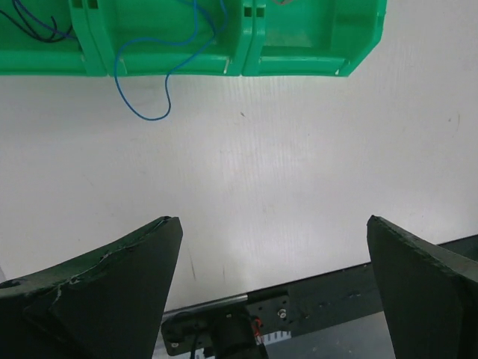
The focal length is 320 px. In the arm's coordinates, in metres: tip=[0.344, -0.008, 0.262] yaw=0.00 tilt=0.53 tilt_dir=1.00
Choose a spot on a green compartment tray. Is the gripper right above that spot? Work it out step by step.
Green compartment tray: pixel (317, 35)
Spot straight below the gripper: (208, 110)
Offset right in the picture ≈ 0.123 m
Offset up in the picture ≈ 0.077 m
Picture right, in the arm's axes = (cos(yaw), sin(yaw)) = (cos(0.00), sin(0.00)) = (1.000, 0.000)
Picture up, in the arm's axes = (-sin(yaw), cos(yaw)) = (0.000, 1.000)
Move = offset right * picture right + offset up * picture up = 0.123 * (1.000, 0.000) + 0.077 * (0.000, 1.000) = (0.123, 0.077) m
Goal = tip + move = (0.344, -0.008) + (0.123, 0.077) = (0.467, 0.069) m
Distance to move = sqrt(0.123^2 + 0.077^2) = 0.145 m
Lined up (within 0.02 m)? 0.145 >= 0.02, so no
